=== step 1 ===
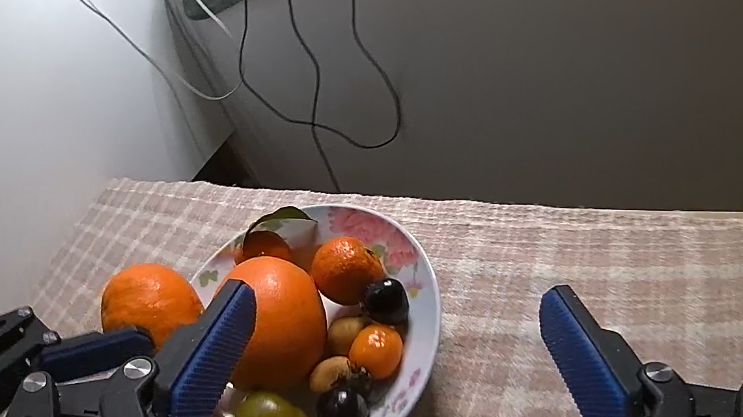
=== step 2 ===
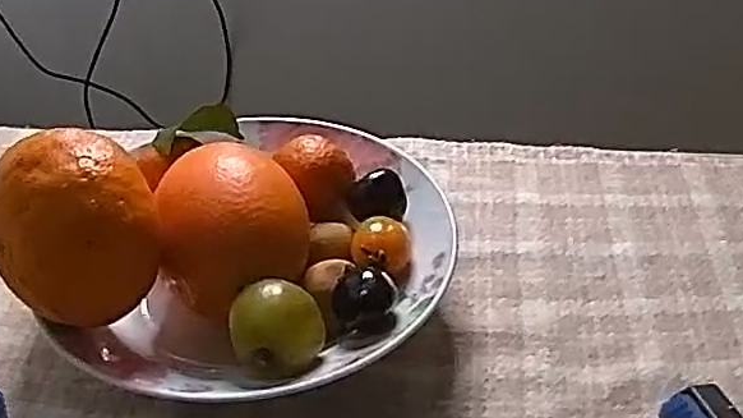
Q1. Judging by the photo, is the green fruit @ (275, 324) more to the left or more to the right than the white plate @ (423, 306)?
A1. left

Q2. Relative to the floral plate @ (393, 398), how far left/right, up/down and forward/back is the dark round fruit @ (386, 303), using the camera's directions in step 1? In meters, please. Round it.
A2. left: 0.00 m, then up: 0.04 m, then forward: 0.03 m

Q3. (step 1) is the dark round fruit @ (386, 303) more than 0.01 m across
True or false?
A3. true

